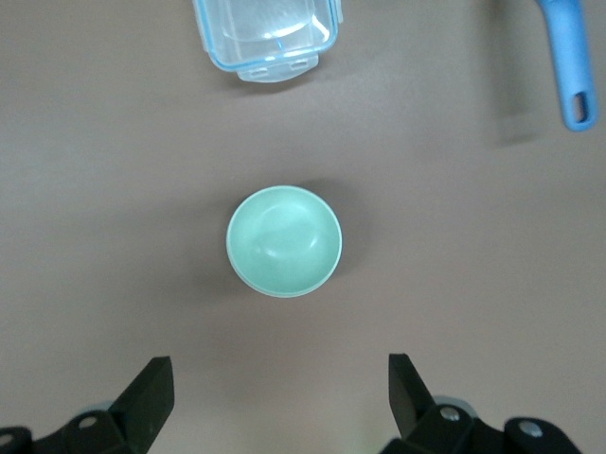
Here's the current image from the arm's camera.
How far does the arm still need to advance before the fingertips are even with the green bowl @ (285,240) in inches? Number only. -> 12.1
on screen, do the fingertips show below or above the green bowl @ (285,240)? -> below
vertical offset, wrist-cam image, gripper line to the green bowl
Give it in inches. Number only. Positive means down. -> -0.3
